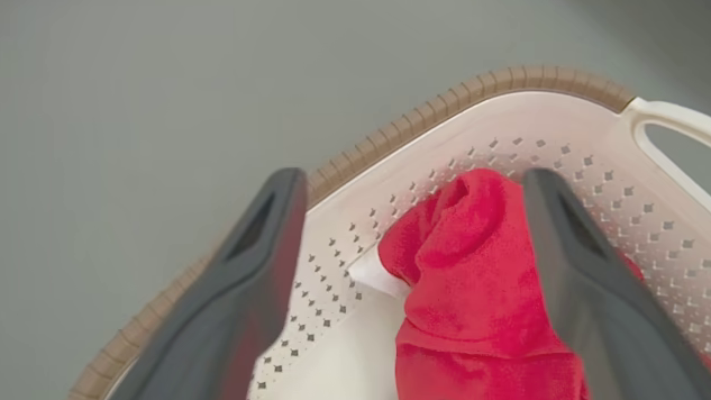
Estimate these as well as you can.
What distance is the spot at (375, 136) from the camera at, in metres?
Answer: 0.244 metres
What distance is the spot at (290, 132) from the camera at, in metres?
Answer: 0.445 metres
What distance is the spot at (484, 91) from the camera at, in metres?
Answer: 0.252 metres
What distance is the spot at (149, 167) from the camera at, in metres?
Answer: 0.446 metres
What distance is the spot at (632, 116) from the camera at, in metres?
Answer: 0.240 metres
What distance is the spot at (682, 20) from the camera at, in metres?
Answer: 0.449 metres
